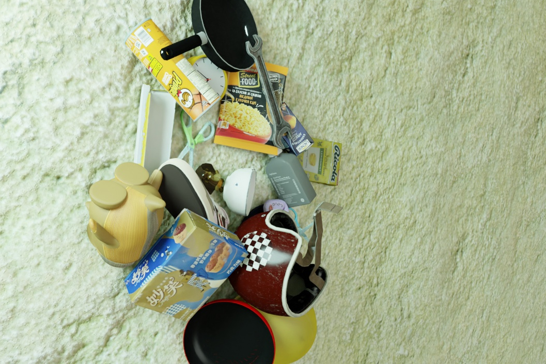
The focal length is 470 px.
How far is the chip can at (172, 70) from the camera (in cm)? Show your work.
Opposite edges: (135, 27), (209, 109)
Actual size parallel to the image plane ≈ 22.7 cm
Apparent size = sqrt((209 - 135)^2 + (109 - 27)^2) = 110 px
Depth = focal length * actual size / apparent size = 470 * 22.7 / 110 = 97.0 cm
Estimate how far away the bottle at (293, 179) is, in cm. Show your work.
Opposite edges: (276, 155), (302, 205)
Actual size parallel to the image plane ≈ 14.0 cm
Apparent size = sqrt((302 - 276)^2 + (205 - 155)^2) = 56 px
Depth = focal length * actual size / apparent size = 470 * 14.0 / 56 = 117.5 cm
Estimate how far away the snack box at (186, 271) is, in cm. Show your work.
Opposite edges: (219, 225), (149, 309)
Actual size parallel to the image plane ≈ 22.0 cm
Apparent size = sqrt((219 - 149)^2 + (309 - 225)^2) = 109 px
Depth = focal length * actual size / apparent size = 470 * 22.0 / 109 = 94.9 cm
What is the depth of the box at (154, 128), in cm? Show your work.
Opposite edges: (158, 90), (149, 173)
Actual size parallel to the image plane ≈ 17.4 cm
Apparent size = sqrt((158 - 149)^2 + (173 - 90)^2) = 83 px
Depth = focal length * actual size / apparent size = 470 * 17.4 / 83 = 98.5 cm
